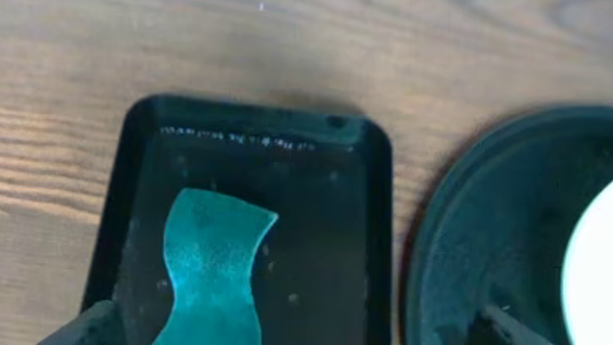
- For the log: distance between the green sponge near (207, 283) and pixel (276, 270)? No need to be exact.
- approx. 0.06 m
- Assess if pixel (506, 257) is at a larger distance from the camera than the green sponge near (207, 283). Yes or no?
- yes
- Is pixel (95, 85) nearer than 0.52 m to the camera or not? Yes or no?
- yes
- quick q: pixel (276, 270) under 0.9 m from the cam? Yes or no?
- yes
